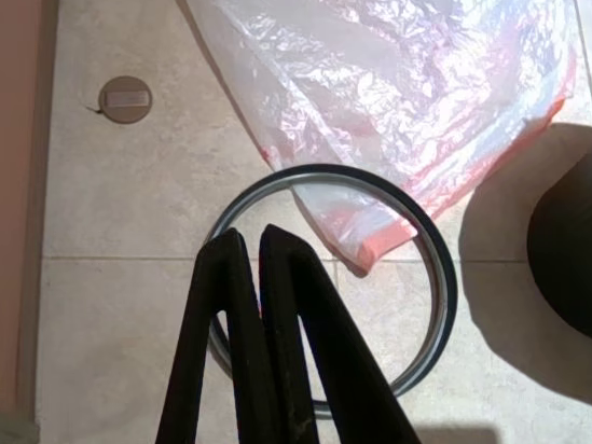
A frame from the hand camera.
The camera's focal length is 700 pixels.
- Is the spot at column 97, row 337 or is the spot at column 65, row 50 the farther one from the camera?
= spot at column 65, row 50
- Could you estimate how far the spot at column 477, row 84 is from the camera, in centimeters?
= 83.0
- Give the depth of the spot at column 458, row 257 relative to the camera. In centimeters, please.
= 78.1
- depth from camera for the spot at column 425, row 338
In centimeters, please.
= 73.6
- How far away does the spot at column 427, row 305 sit from the point where this was shot, in centimeters?
= 75.0
- Determine the distance from the spot at column 477, row 84 to the spot at column 97, row 337. In centimeters, please.
= 50.0
- Give me the depth of the spot at column 155, row 338. In centimeters, please.
= 68.9
